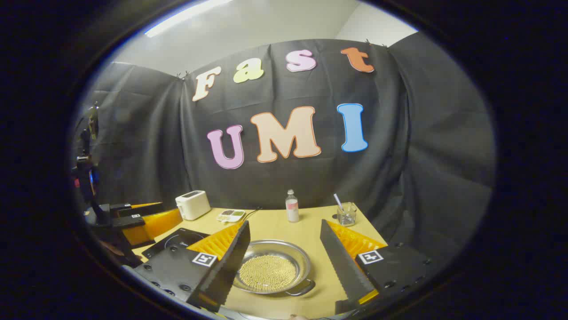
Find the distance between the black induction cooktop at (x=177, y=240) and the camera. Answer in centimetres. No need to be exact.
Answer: Around 38 cm.
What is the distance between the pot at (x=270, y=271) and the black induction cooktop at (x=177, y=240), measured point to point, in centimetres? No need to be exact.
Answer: Roughly 40 cm.
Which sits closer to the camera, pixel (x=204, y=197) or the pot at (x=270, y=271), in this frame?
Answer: The pot at (x=270, y=271), I think.
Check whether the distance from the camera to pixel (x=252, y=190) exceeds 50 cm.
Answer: Yes
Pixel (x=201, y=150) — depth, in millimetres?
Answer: Around 871 mm.
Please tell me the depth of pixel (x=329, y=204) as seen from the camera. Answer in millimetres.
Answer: Somewhere near 823 mm.
